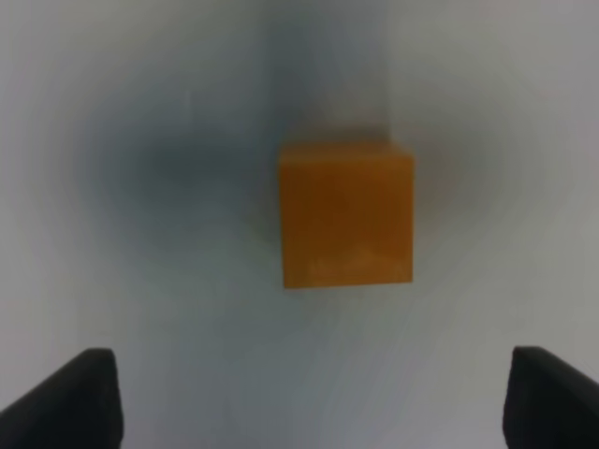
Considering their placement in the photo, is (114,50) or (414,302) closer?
(114,50)

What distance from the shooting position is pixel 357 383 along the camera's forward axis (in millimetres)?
250

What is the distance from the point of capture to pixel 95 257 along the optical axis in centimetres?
23.2

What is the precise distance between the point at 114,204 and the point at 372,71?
11.3 cm

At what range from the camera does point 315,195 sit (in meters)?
0.183

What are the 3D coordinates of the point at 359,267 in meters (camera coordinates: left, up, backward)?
(-0.021, -0.016, -0.190)

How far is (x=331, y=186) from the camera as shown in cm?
18.2

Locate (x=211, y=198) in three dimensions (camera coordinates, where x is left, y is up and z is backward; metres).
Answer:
(0.034, 0.009, -0.226)

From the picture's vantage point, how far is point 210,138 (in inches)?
8.67

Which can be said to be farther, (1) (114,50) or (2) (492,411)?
(2) (492,411)

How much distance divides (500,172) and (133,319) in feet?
0.529

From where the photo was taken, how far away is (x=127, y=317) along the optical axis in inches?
9.43

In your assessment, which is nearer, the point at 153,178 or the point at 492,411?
the point at 153,178

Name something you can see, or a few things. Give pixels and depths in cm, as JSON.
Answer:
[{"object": "cube", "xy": [347, 212], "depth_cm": 18.5}]

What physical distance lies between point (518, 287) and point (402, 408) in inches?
2.87

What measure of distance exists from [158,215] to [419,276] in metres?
0.110

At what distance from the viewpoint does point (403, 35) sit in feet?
0.695

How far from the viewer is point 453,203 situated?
22.9cm
